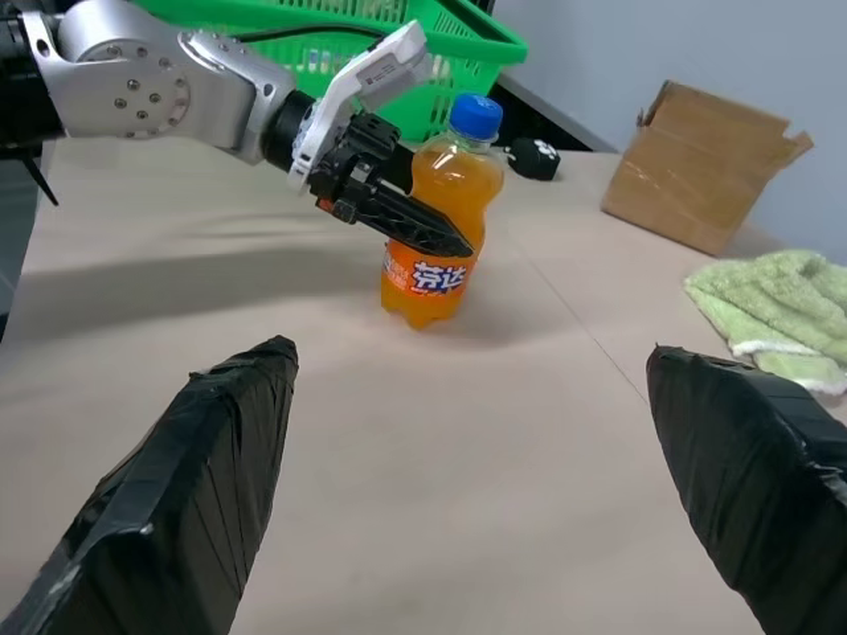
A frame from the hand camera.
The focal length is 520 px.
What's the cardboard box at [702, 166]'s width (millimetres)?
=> 131
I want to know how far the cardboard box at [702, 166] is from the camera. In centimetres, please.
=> 50.5
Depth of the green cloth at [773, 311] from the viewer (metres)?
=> 0.412
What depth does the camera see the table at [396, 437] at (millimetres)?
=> 289
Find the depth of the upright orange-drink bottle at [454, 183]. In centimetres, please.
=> 30.1
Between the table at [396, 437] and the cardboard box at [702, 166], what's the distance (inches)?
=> 16.6
